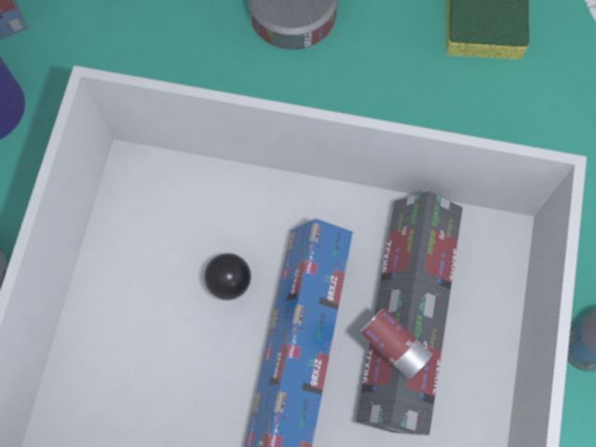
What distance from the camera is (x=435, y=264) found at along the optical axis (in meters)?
0.666

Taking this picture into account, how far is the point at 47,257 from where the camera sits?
0.646 m

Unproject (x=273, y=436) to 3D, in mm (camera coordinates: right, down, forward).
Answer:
(-18, 158, 615)

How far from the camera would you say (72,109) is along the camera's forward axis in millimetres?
641

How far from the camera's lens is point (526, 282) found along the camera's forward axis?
708 millimetres

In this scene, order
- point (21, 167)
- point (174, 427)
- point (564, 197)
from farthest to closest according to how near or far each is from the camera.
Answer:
point (21, 167), point (174, 427), point (564, 197)

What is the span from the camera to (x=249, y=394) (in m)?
0.680

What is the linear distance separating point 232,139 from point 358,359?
214 millimetres

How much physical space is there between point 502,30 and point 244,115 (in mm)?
270

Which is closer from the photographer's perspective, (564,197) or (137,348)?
(564,197)

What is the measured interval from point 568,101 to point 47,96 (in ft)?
1.593

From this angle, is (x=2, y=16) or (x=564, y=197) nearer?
(x=564, y=197)

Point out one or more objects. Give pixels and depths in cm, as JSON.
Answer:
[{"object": "battery", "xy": [396, 343], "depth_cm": 60.9}]

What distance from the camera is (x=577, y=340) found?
0.653 meters

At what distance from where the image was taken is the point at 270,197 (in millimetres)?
736

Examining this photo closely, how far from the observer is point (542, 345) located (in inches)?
24.17

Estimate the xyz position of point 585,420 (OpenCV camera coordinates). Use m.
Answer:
(0.234, 0.161, 0.674)

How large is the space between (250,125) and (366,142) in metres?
0.094
